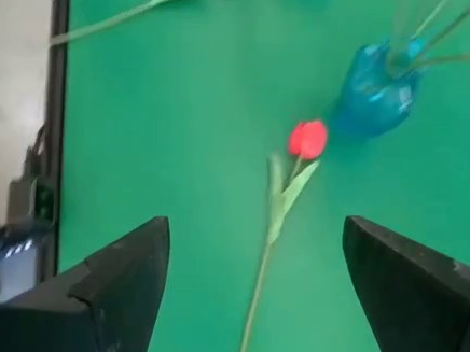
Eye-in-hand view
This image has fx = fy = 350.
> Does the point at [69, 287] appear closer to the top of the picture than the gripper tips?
no
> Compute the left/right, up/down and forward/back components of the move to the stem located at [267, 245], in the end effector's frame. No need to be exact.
35 mm to the right; 154 mm down; 236 mm forward
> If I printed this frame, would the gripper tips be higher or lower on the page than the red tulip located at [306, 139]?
lower
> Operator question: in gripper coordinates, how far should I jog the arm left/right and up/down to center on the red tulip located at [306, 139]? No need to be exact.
82 mm to the right; 50 mm down
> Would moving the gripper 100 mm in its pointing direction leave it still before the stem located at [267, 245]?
yes
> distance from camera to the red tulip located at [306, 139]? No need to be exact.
403 mm
